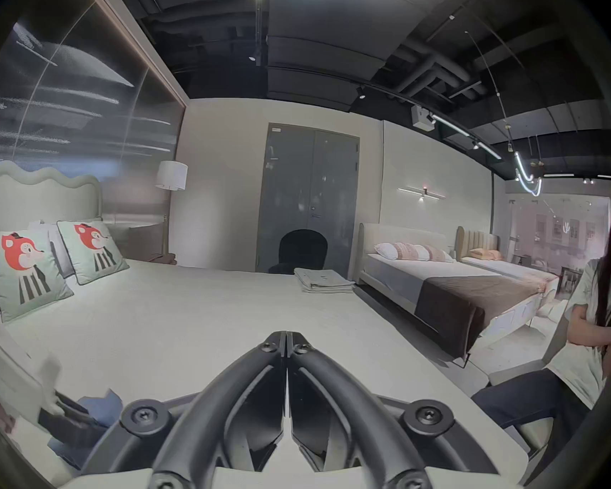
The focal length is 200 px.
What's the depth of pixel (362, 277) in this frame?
9.5 feet
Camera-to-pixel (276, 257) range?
9.7 feet
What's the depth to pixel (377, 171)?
9.9 feet
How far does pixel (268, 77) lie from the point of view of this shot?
6.8 feet
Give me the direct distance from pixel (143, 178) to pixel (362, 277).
10.5 feet
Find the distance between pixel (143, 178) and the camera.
5.8 feet
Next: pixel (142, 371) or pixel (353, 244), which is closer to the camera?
Pixel (142, 371)
